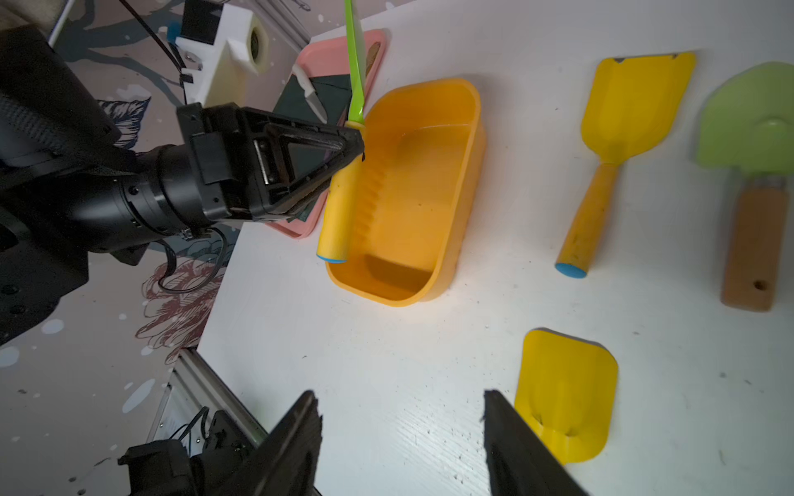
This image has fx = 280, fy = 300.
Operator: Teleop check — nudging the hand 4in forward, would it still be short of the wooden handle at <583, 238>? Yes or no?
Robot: Yes
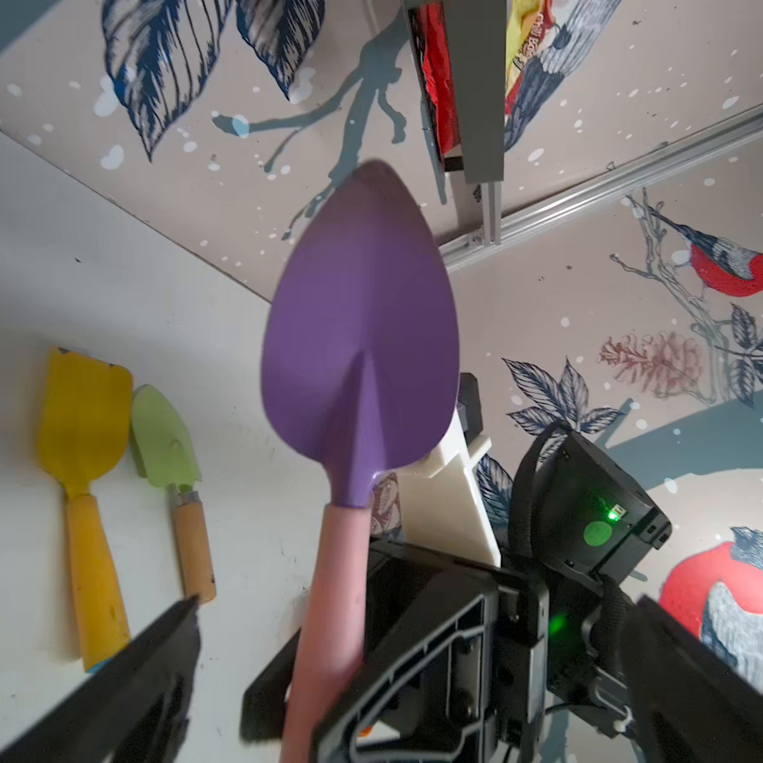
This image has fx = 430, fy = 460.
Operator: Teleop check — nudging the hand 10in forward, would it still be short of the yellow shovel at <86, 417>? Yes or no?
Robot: No
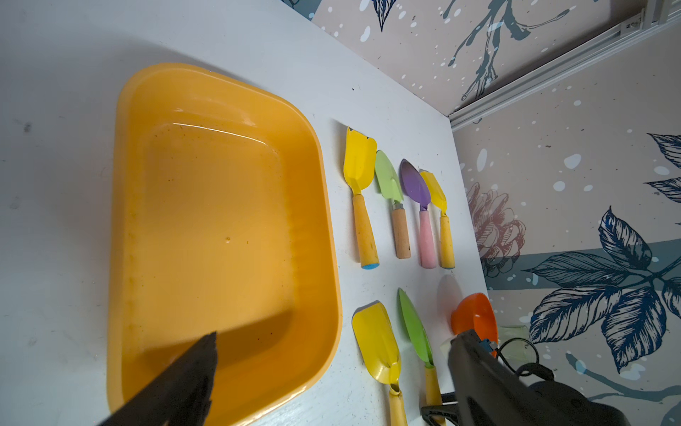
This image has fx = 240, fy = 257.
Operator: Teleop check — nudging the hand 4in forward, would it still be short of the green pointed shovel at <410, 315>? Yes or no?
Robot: Yes
